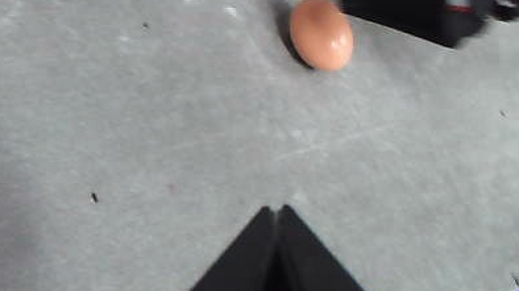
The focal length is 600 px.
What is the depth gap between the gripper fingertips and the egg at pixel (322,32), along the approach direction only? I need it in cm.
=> 31.3 cm more.
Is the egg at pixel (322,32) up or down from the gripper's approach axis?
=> Shift down.
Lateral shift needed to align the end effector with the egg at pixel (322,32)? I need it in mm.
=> Something like 32 mm right.
